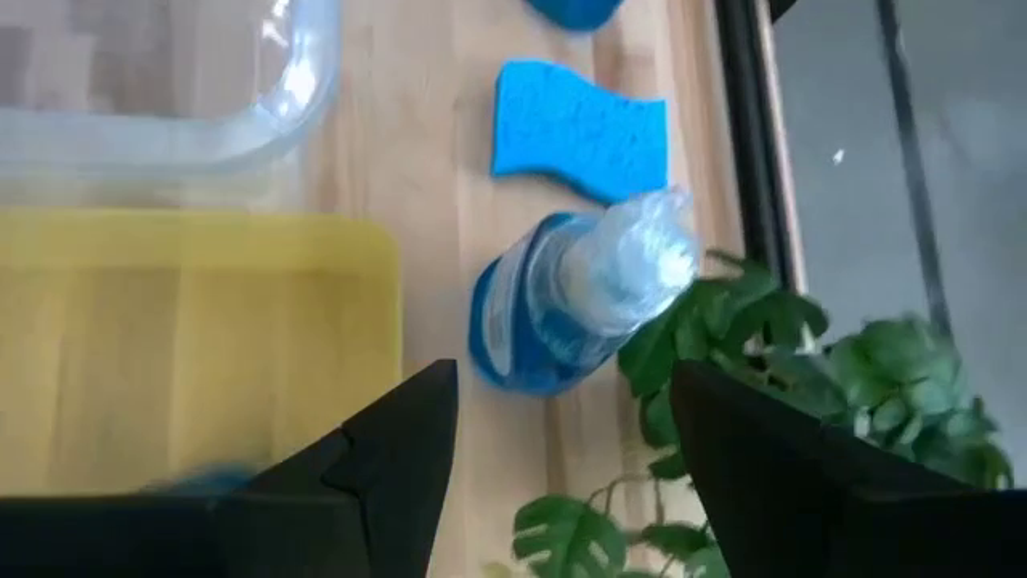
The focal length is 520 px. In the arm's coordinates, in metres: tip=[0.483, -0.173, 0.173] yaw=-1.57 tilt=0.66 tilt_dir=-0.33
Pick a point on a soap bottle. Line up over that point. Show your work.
Soap bottle: at (597, 270)
Going straight down, the gripper lands at: (463, 406)
Gap right in the picture ~ 0.014 m
Gap up in the picture ~ 0.031 m
Picture right, in the arm's axes = (cos(yaw), sin(yaw)) = (cos(-1.57), sin(-1.57)) = (0.001, -1.000)
Picture up, in the arm's axes = (-sin(yaw), cos(yaw)) = (1.000, 0.001)
Move = gap right * picture right + gap up * picture up = 0.014 * (0.001, -1.000) + 0.031 * (1.000, 0.001) = (0.031, -0.014) m
Target = tip + move = (0.483, -0.173) + (0.031, -0.014) = (0.514, -0.187) m
Length of the move = sqrt(0.031**2 + (-0.014)**2) = 0.034 m
Lined up already (within 0.02 m)? 0.034 >= 0.02, so no
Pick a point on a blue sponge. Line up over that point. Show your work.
Blue sponge: at (583, 135)
Going straight down, the gripper lands at: (463, 406)
Gap right in the picture ~ 0.060 m
Gap up in the picture ~ 0.151 m
Picture right, in the arm's axes = (cos(yaw), sin(yaw)) = (cos(-1.57), sin(-1.57)) = (0.001, -1.000)
Picture up, in the arm's axes = (-sin(yaw), cos(yaw)) = (1.000, 0.001)
Move = gap right * picture right + gap up * picture up = 0.060 * (0.001, -1.000) + 0.151 * (1.000, 0.001) = (0.151, -0.060) m
Target = tip + move = (0.483, -0.173) + (0.151, -0.060) = (0.634, -0.233) m
Length of the move = sqrt(0.151**2 + (-0.060)**2) = 0.162 m
Lined up already (within 0.02 m)? 0.162 >= 0.02, so no
